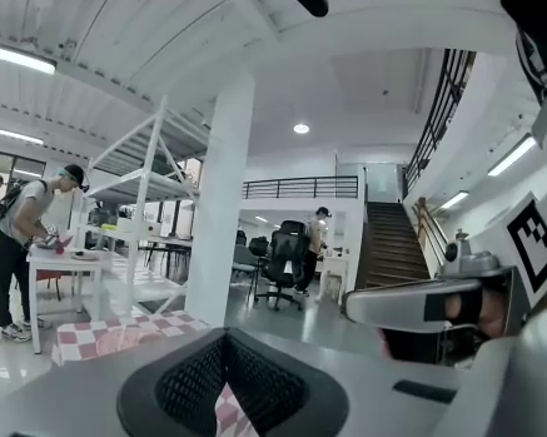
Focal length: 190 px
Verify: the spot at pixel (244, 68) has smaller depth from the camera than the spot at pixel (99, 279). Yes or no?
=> No.
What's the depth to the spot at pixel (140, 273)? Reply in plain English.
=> It's roughly 1.5 metres from the lens.
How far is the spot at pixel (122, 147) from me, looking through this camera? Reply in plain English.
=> Its depth is about 1.4 metres.
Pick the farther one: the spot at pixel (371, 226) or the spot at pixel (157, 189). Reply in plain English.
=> My answer is the spot at pixel (371, 226).
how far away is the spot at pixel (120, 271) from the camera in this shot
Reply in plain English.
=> The depth is 1.4 metres.
